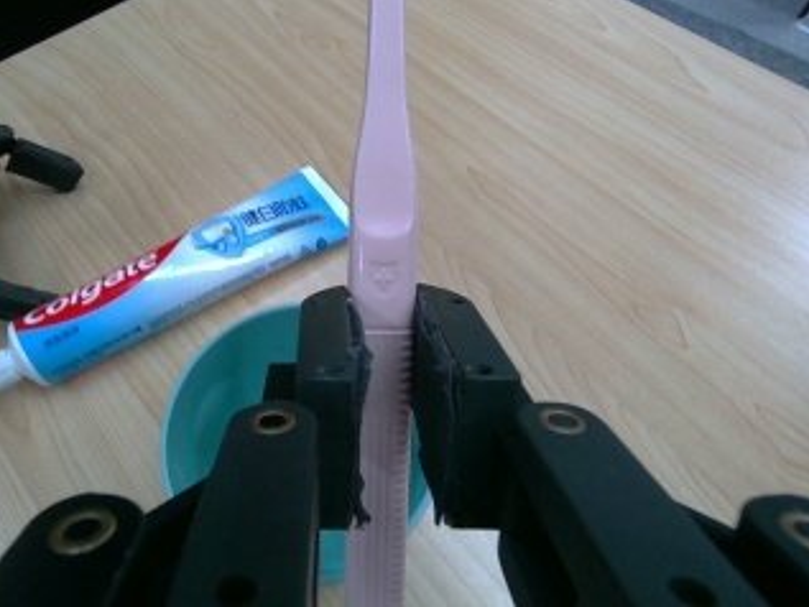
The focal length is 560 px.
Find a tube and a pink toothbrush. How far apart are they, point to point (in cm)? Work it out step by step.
Tube: at (284, 225), depth ≈ 31.0 cm
Pink toothbrush: at (384, 177), depth ≈ 8.7 cm
Gap in the image plane ≈ 4.2 cm
Depth gap = 31.0 - 8.7 = 22.3 cm
Total distance = √(gap in the image plane² + depth gap²) = √(4.2² + 22.3²) = 22.7 cm
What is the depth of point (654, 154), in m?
0.338
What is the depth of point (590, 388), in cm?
27.0
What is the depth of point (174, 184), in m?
0.354
